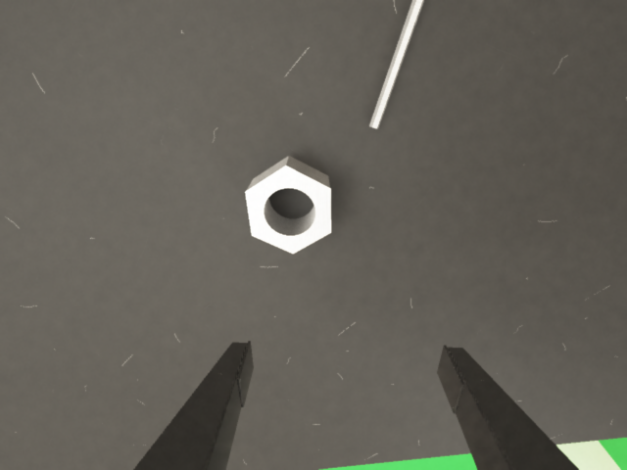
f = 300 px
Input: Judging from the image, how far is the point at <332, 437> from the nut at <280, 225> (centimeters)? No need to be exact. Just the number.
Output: 21
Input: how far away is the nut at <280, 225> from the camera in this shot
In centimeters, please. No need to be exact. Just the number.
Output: 15
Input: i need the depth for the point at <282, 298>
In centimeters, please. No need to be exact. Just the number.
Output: 19
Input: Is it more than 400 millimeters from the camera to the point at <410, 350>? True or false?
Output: False.
